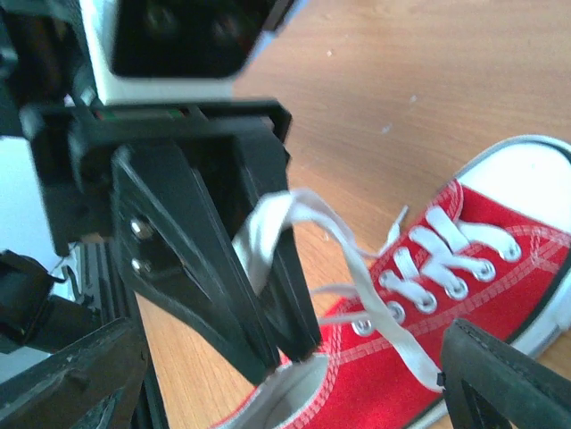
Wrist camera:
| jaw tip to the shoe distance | 11.7 centimeters. |
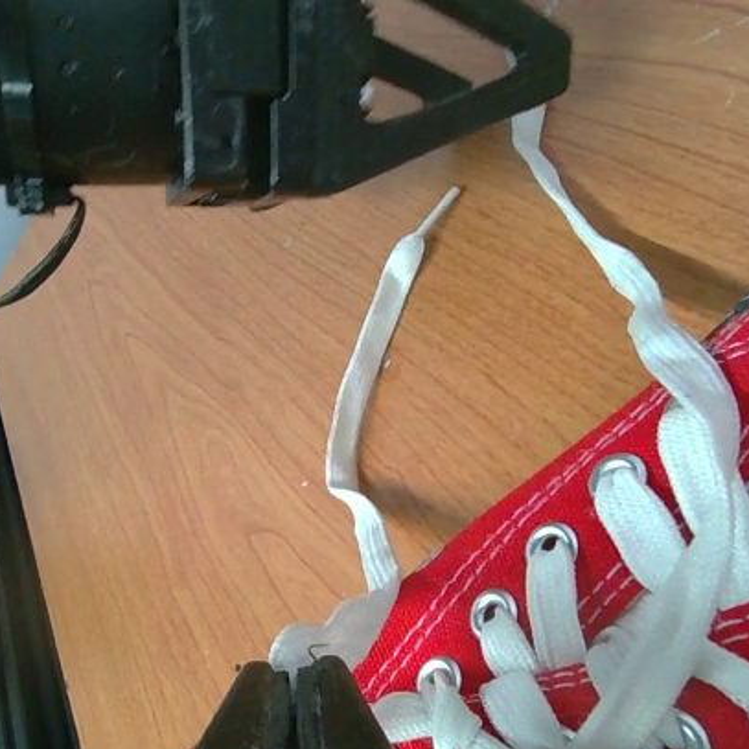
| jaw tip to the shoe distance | 4.8 centimeters. |
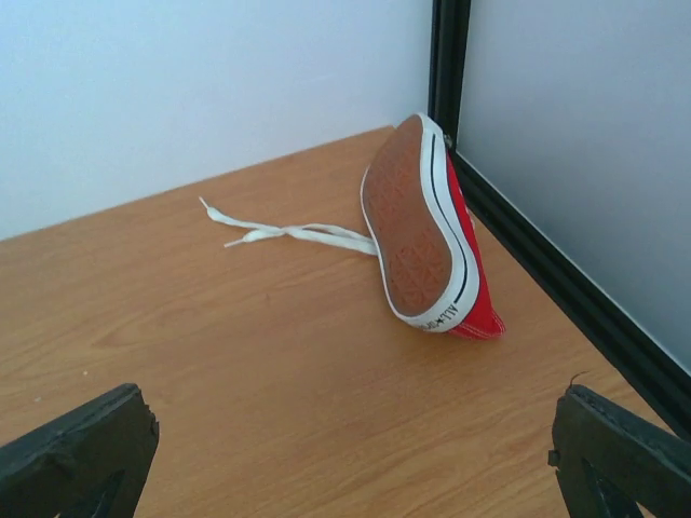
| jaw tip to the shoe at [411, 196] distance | 26.2 centimeters. |
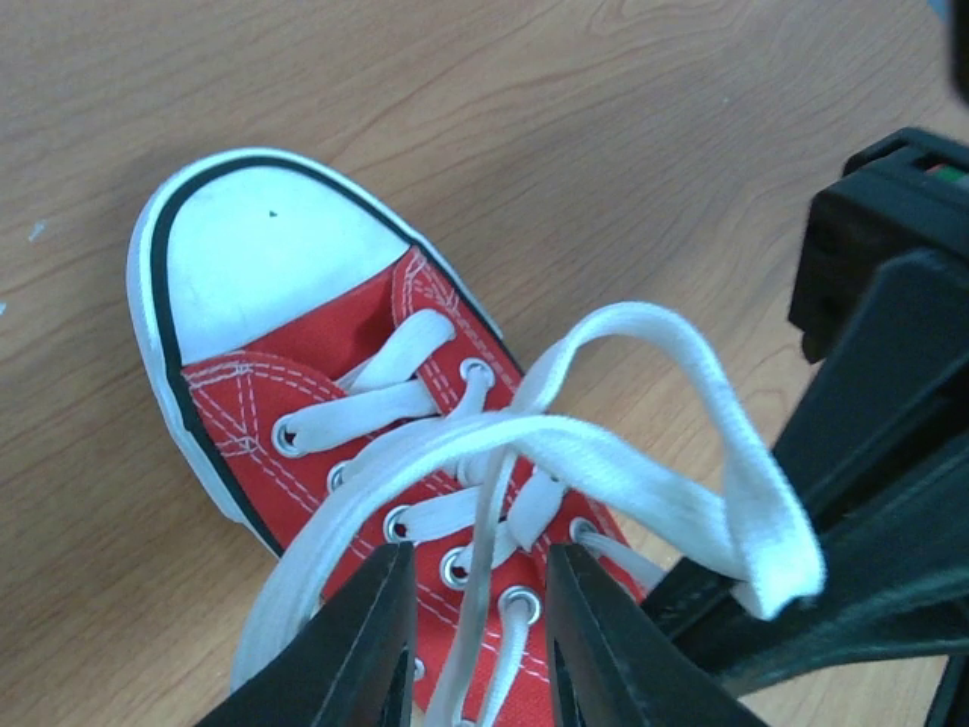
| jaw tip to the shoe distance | 5.6 centimeters. |
